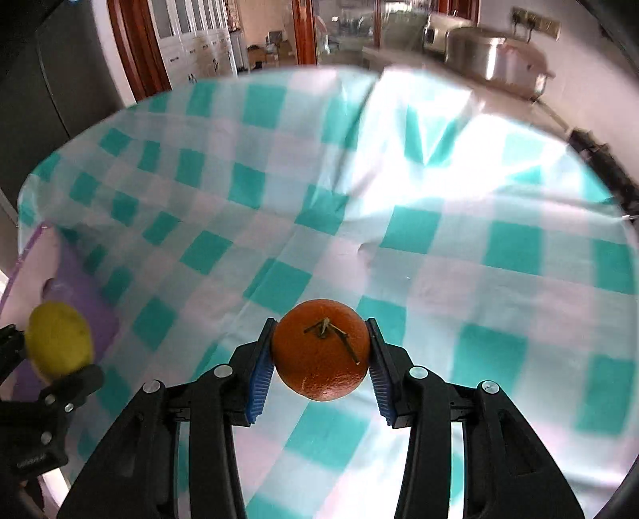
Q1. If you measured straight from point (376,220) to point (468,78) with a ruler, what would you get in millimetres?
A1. 626 millimetres.

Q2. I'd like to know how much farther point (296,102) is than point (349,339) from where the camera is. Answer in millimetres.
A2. 149 millimetres.

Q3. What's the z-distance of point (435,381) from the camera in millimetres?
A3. 71 millimetres.

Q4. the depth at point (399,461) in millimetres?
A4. 154 millimetres.

